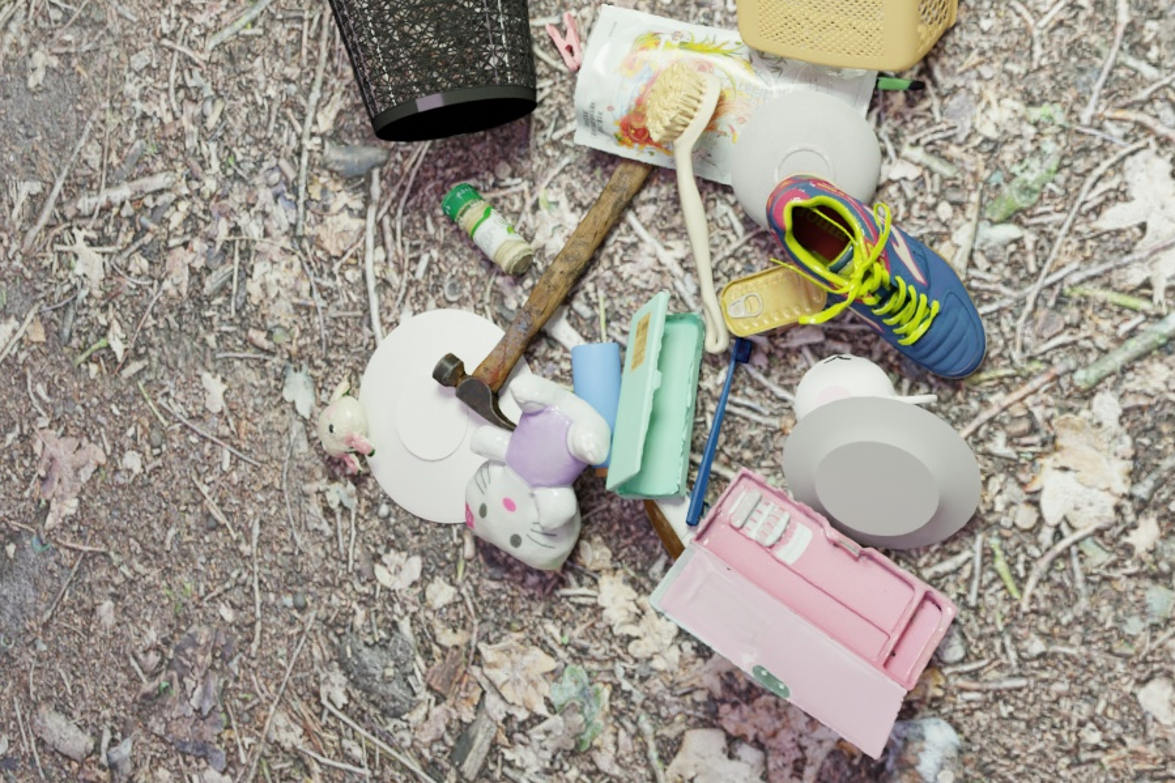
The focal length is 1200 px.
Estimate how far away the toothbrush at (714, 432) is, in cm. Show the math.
Edges: (744, 338), (691, 527)
True size across the view ≈ 18.3 cm
Size in pixels = √((744 − 691)² + (527 − 338)²) = 196 px
Distance from the camera = focal length × true size / size in pixels = 1200 × 18.3 / 196 = 112.0 cm
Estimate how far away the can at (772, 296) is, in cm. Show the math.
Edges: (723, 318), (826, 292)
True size across the view ≈ 9.8 cm
Size in pixels = √((826 − 723)² + (318 − 292)²) = 106 px
Distance from the camera = focal length × true size / size in pixels = 1200 × 9.8 / 106 = 110.9 cm
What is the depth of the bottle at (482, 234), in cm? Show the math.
Edges: (448, 190), (527, 270)
True size across the view ≈ 11.6 cm
Size in pixels = √((527 − 448)² + (270 − 190)²) = 112 px
Distance from the camera = focal length × true size / size in pixels = 1200 × 11.6 / 112 = 124.3 cm
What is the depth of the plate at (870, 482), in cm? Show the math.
Edges: (783, 473), (980, 473)
True size across the view ≈ 17.1 cm
Size in pixels = 980 − 783 = 197 px
Distance from the camera = focal length × true size / size in pixels = 1200 × 17.1 / 197 = 104.2 cm
